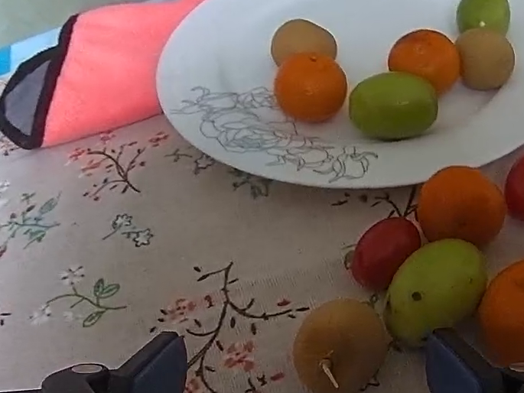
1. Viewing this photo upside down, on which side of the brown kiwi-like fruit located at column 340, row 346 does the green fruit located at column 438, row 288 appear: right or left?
Left
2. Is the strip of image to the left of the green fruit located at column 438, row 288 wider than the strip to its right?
Yes
